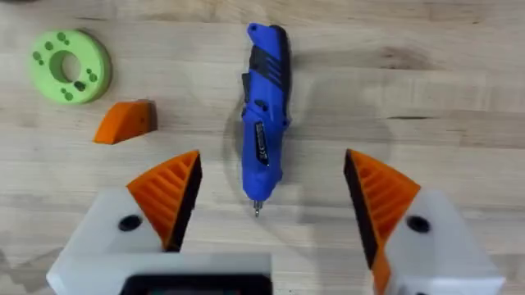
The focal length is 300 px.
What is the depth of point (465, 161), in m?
0.378
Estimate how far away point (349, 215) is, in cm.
39.4
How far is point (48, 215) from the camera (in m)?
0.407
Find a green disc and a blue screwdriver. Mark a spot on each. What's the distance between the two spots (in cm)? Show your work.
Green disc: pixel (70, 66), depth ≈ 36.9 cm
Blue screwdriver: pixel (264, 123), depth ≈ 33.5 cm
Difference across the image ≈ 25.0 cm
Depth difference = 36.9 - 33.5 = 3.4 cm
Distance = sqrt(difference across the image^2 + depth difference^2) = sqrt(25.0^2 + 3.4^2) = 25.2 cm
